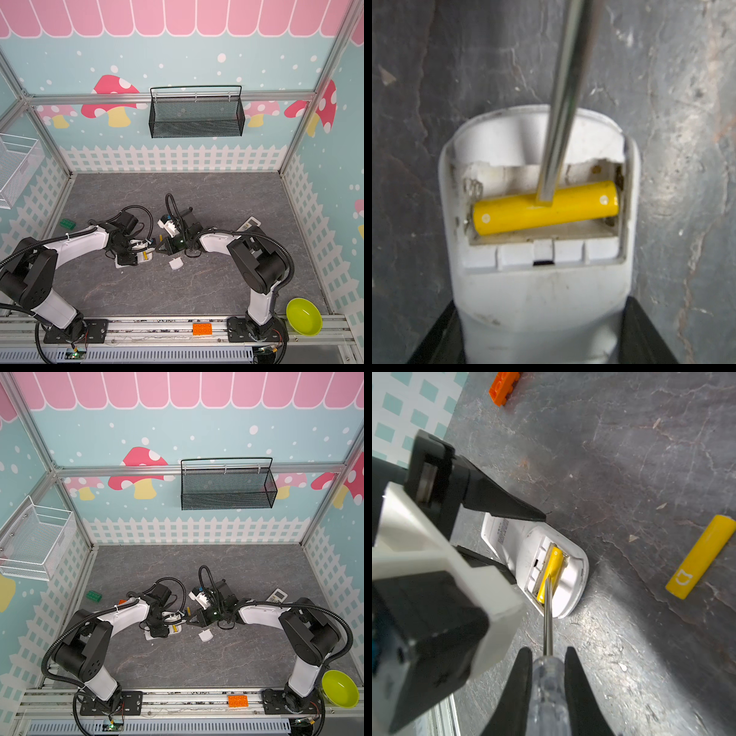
**Distance of the white remote control @ (540,304) from the gripper fingertips? (in centimeters)**
2.1

